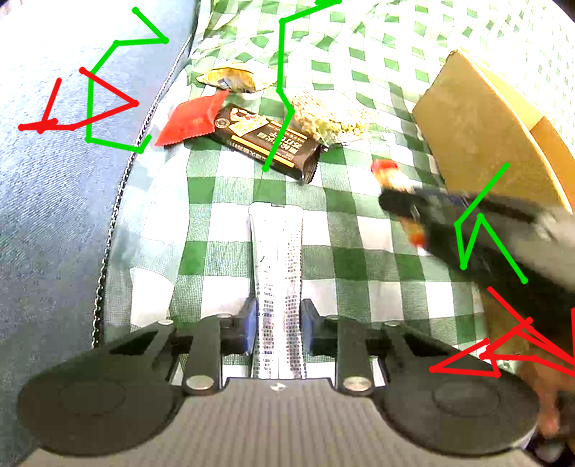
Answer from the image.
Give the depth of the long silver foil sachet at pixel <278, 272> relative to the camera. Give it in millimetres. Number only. 159
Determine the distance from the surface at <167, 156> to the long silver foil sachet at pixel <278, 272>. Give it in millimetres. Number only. 135
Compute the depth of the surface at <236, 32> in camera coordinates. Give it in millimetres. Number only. 328
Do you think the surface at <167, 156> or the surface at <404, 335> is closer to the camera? surface at <404, 335>
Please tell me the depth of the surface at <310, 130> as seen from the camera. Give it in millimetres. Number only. 229
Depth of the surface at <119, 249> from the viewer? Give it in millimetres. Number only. 134
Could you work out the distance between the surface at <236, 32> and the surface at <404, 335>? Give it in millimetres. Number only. 454
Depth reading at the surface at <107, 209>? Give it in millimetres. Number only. 134
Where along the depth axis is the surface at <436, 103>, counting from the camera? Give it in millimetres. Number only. 269
